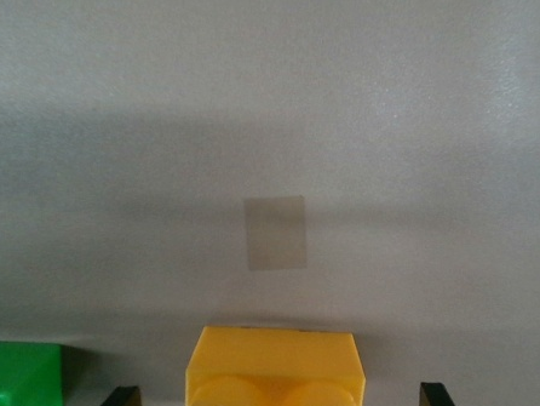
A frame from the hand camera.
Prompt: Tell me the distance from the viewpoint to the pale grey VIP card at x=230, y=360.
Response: No pale grey VIP card in this image.

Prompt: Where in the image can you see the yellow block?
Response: x=273, y=402

